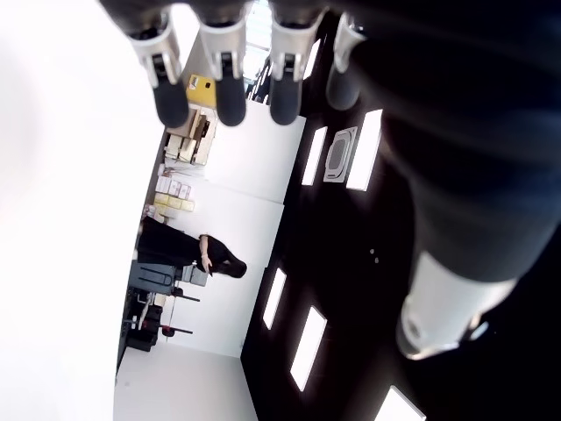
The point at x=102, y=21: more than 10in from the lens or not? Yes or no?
no
